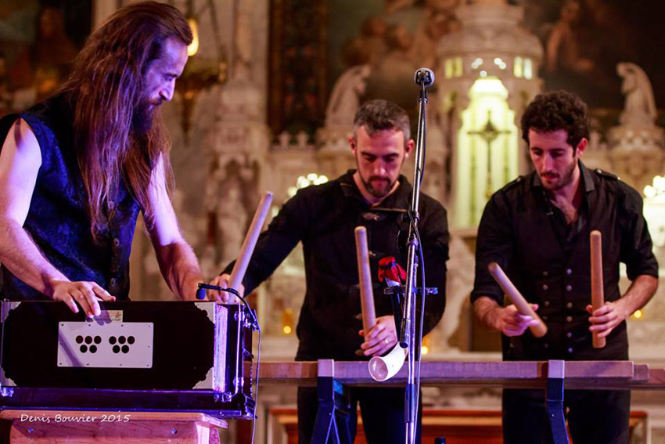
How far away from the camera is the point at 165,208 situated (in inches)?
194

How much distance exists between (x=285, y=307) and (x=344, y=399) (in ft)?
18.6

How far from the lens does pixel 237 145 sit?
1115cm

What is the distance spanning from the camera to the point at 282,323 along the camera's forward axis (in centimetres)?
1096

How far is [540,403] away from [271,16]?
253 inches

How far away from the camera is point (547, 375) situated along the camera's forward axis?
15.8 ft

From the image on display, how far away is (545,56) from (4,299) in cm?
713

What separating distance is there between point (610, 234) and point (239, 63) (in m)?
5.72

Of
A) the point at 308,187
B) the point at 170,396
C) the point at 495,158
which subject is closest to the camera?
the point at 170,396

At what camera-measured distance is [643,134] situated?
10.6m

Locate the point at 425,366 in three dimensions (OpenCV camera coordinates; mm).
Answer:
(277, 432, 4965)

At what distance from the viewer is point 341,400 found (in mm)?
5214

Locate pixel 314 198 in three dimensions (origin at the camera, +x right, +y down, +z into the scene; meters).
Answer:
(-0.07, -0.09, 6.41)

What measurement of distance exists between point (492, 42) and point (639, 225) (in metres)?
4.77

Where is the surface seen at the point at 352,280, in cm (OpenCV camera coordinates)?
(7, 22, 612)

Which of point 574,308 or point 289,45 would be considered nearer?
point 574,308

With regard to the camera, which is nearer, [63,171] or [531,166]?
[63,171]

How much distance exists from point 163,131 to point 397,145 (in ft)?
4.78

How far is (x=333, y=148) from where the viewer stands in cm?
1110

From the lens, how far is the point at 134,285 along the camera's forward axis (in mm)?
11472

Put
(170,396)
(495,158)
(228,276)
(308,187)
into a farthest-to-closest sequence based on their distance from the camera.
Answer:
(495,158)
(308,187)
(228,276)
(170,396)

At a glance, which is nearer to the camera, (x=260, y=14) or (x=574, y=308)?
(x=574, y=308)

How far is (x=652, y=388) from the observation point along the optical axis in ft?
16.0
